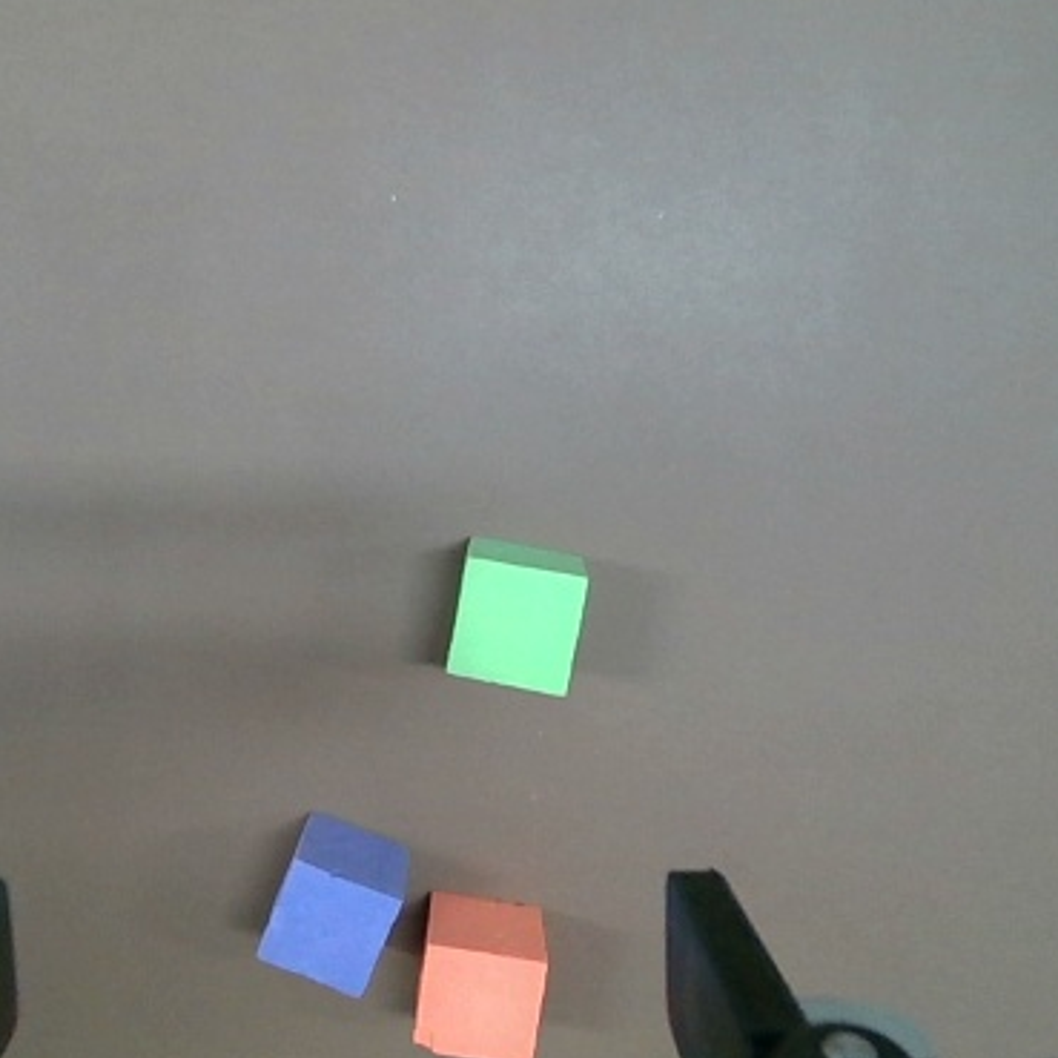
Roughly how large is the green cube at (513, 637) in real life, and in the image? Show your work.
Real size: about 7.1 cm
Opposite edges: (504, 687), (532, 546)
Size in the image = sqrt((532 - 504)^2 + (687 - 546)^2) = 144 px
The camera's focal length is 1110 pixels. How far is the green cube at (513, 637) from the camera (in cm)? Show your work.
Distance = focal length * real size / size in the image = 1110 * 7.1 / 144 = 54.7 cm
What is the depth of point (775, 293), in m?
0.57
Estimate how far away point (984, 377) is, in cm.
57.1
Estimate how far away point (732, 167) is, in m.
0.56
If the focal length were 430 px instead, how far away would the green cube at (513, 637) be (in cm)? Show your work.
Distance = focal length * real size / size in the image = 430 * 7.1 / 144 = 21.2 cm
